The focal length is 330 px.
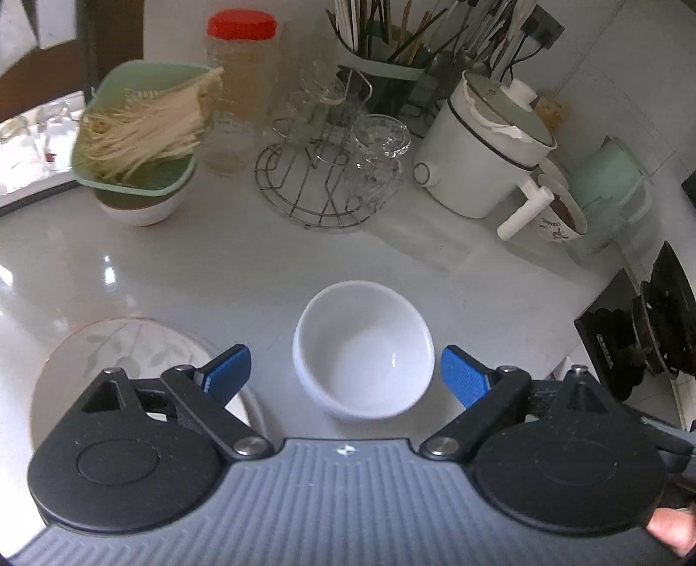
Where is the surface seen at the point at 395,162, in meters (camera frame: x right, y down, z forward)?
(0.051, -0.122, 0.343)

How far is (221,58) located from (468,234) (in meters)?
0.42

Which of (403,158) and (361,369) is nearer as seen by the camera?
(361,369)

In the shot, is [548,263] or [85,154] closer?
[85,154]

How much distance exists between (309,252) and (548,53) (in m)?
0.83

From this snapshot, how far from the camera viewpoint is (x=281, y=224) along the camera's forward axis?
0.36 m

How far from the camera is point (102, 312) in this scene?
242mm

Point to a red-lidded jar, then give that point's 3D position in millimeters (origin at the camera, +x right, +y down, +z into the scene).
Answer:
(242, 87), at (-123, -216, 321)

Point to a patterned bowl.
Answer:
(561, 213)

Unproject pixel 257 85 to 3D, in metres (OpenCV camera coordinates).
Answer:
(-0.105, -0.217, 0.324)

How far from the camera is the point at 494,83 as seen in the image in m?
0.38

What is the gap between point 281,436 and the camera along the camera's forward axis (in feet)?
0.82

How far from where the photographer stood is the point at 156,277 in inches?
11.04

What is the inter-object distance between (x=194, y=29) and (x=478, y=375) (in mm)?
489

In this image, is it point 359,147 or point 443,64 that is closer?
point 359,147

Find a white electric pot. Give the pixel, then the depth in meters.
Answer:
[483,157], 0.387 meters

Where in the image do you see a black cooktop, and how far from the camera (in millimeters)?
(609,340), 476 millimeters

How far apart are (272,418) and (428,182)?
36.8 centimetres

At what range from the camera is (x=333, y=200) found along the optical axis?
0.41 m

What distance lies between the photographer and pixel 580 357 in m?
0.44

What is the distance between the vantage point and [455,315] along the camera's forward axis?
0.38 m
